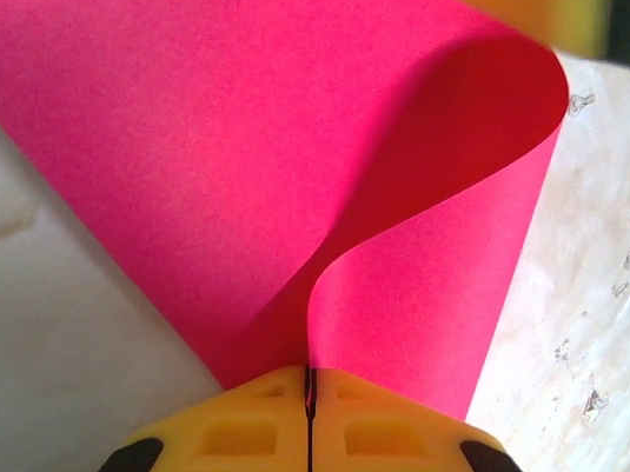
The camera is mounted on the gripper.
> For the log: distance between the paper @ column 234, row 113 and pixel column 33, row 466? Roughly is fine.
6 cm
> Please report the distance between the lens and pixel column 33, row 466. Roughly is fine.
7 cm
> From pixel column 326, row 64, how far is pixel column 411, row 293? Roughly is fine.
5 cm
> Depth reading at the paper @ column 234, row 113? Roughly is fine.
8 cm
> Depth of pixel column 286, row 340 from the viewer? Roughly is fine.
9 cm
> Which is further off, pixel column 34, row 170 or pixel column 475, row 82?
Pixel column 475, row 82
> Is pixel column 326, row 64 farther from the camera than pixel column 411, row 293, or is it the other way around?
Pixel column 411, row 293
